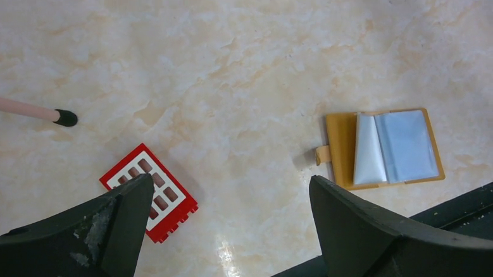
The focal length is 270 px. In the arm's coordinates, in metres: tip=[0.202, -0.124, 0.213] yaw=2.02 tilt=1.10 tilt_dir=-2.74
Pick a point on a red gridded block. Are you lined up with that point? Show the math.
Red gridded block: pixel (173, 202)
Spot straight below the gripper: (214, 198)
Gap right in the image ≈ -0.048 m
Gap up in the image ≈ -0.007 m
Image right, in the arm's axes = (cos(yaw), sin(yaw)) = (cos(2.02), sin(2.02)) = (-0.434, 0.901)
Image up, in the arm's axes = (-sin(yaw), cos(yaw)) = (-0.901, -0.434)
Move = gap right × image right + gap up × image up = -0.048 × (-0.434, 0.901) + (-0.007) × (-0.901, -0.434) = (0.027, -0.040) m
Target = tip + move = (0.202, -0.124) + (0.027, -0.040) = (0.229, -0.164) m
Distance to move = √(0.027² + (-0.040)²) = 0.048 m
Lined up (within 0.02 m)? 0.048 ≥ 0.02, so no
